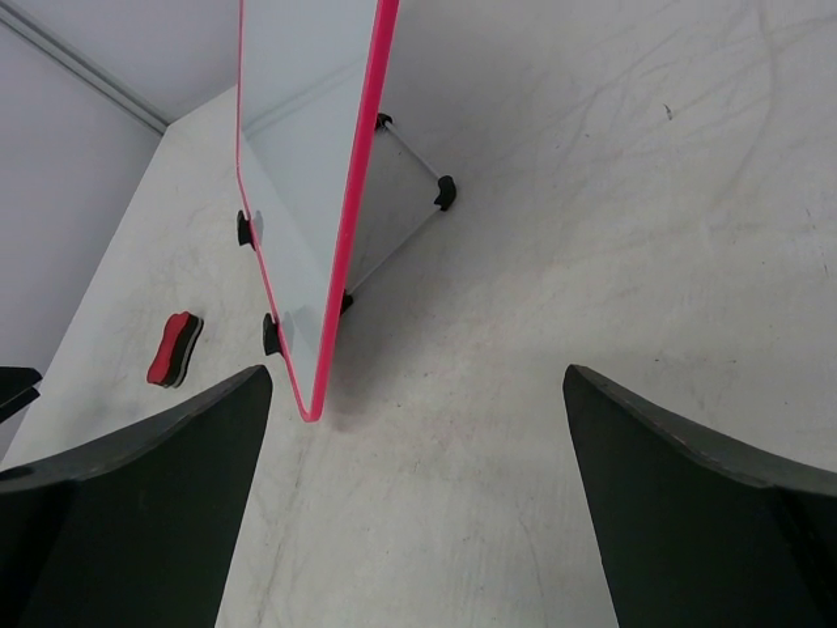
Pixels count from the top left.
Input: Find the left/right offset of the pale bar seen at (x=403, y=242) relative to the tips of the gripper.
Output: I'd say 1.0 cm left.
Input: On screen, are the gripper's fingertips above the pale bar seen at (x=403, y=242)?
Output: No.
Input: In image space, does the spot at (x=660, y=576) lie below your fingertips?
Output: Yes.
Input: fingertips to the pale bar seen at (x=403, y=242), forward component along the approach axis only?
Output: Still 18.9 cm.
